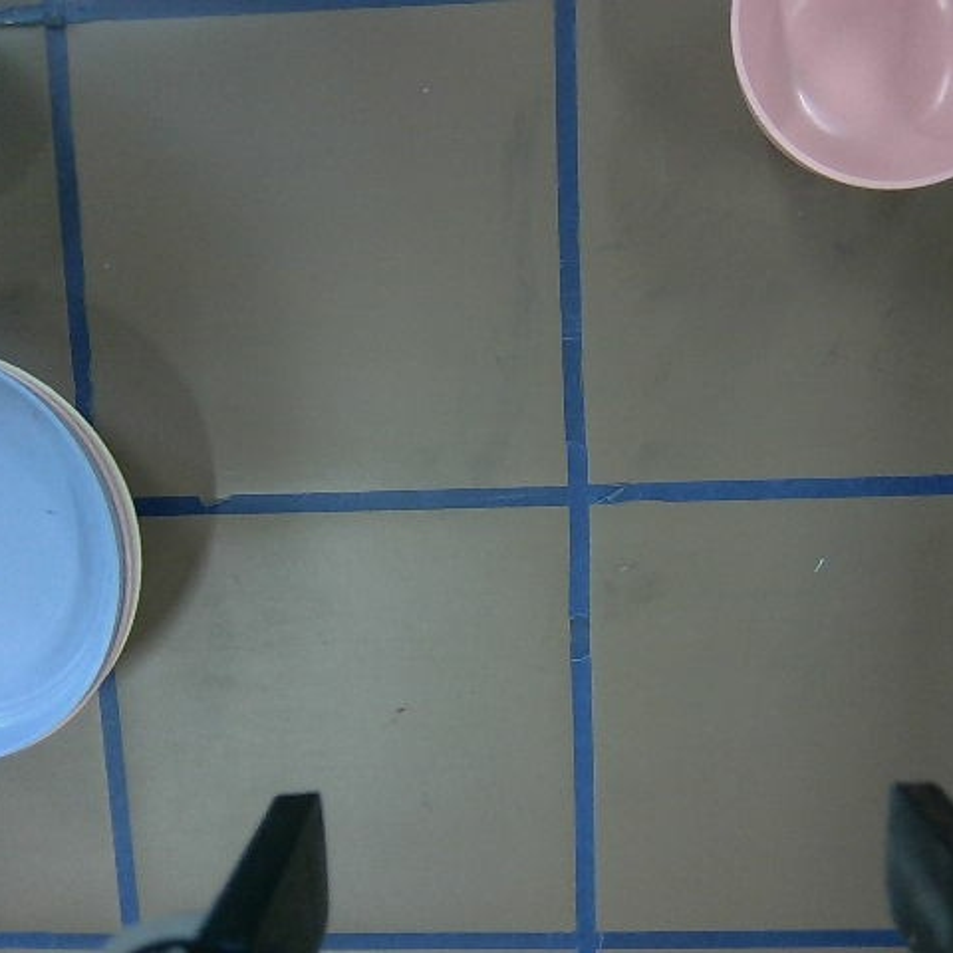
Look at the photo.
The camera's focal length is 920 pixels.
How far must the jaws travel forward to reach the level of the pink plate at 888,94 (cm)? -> 28.4 centimetres
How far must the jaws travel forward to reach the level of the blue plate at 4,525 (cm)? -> 30.3 centimetres
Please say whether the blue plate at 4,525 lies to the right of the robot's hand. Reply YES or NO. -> NO
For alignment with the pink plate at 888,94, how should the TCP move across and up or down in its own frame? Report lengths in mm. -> right 152 millimetres, up 210 millimetres
